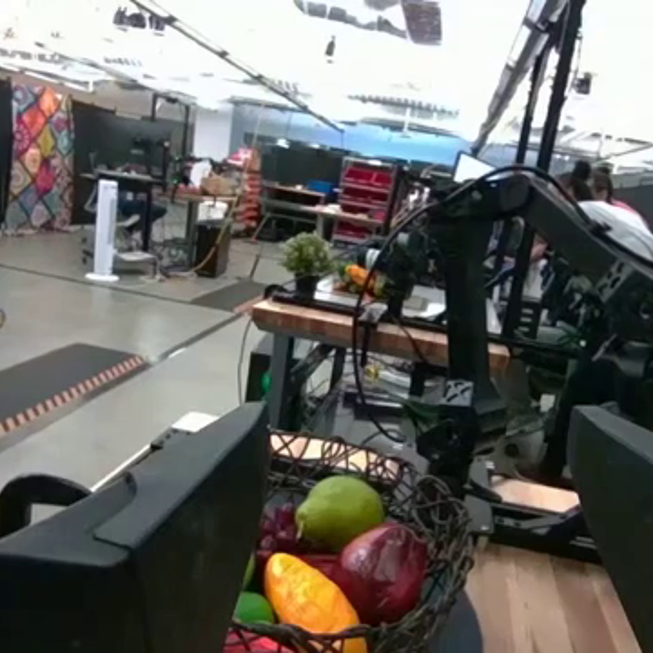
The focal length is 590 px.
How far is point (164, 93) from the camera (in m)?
5.551
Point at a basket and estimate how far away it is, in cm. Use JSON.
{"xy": [307, 465], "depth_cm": 75.9}
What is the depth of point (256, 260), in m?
6.211
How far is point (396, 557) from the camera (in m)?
0.498
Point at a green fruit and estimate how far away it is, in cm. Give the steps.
Pixel: (340, 510)
Edge pixels: (300, 536), (371, 488)
Span in the image = √((371 − 300)² + (536 − 488)²) = 86 px
Physical span ≈ 8.0 cm
Distance from the camera = focal length × physical span ÷ span in the image = 590 × 8.0 ÷ 86 = 54.9 cm
